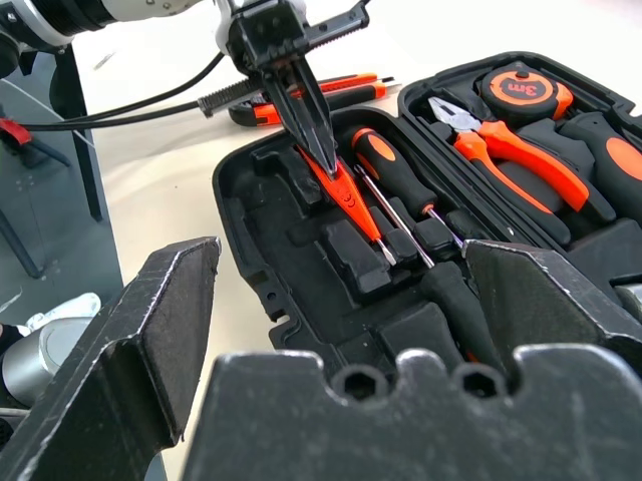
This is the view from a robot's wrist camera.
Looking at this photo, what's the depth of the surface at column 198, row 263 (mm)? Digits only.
86
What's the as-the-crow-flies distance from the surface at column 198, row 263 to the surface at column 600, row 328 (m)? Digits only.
0.073
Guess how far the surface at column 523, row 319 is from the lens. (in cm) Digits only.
7.7
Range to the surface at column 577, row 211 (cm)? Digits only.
24.5
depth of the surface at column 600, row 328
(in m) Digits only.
0.058
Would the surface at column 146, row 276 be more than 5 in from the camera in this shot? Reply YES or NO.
NO
